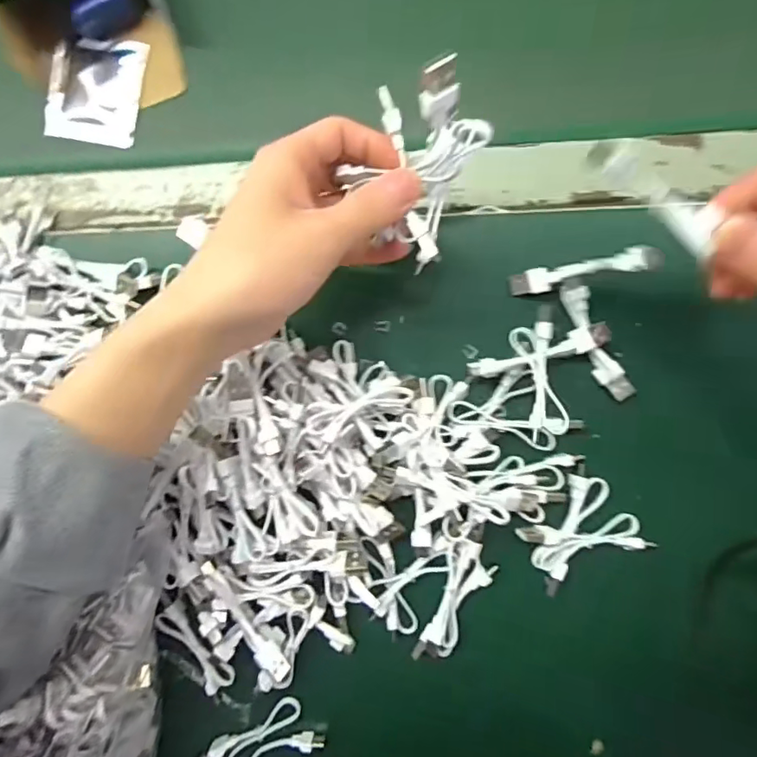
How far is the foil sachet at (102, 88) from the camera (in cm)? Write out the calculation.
Endpoints: (111, 41), (93, 144)
True size ≈ 7.3 cm
Size in the image = √((111 − 93)² + (144 − 41)²) = 105 px
Focal length ≈ 540 px
Distance = focal length × true size / size in the image = 540 × 7.3 / 105 = 37.5 cm
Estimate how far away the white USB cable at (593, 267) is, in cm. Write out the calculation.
Endpoints: (509, 288), (660, 254)
True size ≈ 8.6 cm
Size in the image = √((660 − 509)² + (288 − 254)²) = 155 px
Distance = focal length × true size / size in the image = 540 × 8.6 / 155 = 30.0 cm
